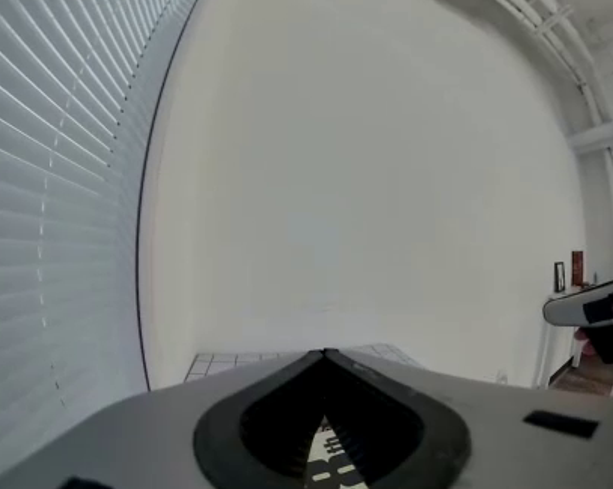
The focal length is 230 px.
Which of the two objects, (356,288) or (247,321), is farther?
(356,288)

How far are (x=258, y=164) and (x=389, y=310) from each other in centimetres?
61.5

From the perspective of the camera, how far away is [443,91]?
31.37 inches

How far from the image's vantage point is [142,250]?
31.2cm

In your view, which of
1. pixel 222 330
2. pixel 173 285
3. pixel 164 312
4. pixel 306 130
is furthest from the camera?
pixel 306 130

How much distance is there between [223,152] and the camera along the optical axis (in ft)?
2.015

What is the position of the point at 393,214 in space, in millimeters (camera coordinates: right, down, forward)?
(289, -100, 718)

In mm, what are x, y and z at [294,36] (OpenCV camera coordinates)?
(-52, -769, 666)

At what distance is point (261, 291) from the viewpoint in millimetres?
628

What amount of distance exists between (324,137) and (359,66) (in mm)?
362

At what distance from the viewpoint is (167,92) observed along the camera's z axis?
1.089 ft

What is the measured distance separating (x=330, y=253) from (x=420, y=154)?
51.1 centimetres

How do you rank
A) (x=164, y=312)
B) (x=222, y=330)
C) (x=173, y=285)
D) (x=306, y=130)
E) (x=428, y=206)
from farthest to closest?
(x=428, y=206) > (x=306, y=130) > (x=222, y=330) > (x=173, y=285) > (x=164, y=312)

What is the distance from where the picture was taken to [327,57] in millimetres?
690

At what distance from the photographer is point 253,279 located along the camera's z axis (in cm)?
62.5

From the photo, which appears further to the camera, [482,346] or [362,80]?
[482,346]

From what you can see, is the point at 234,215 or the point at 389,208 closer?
the point at 234,215

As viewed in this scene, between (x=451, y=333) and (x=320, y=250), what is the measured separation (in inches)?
24.36

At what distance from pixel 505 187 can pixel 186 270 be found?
1.333m

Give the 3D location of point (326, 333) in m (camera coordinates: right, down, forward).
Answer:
(0.058, 0.270, 0.659)

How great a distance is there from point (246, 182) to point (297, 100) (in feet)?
1.070

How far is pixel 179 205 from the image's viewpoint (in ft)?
1.504

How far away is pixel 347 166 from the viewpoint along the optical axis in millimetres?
690
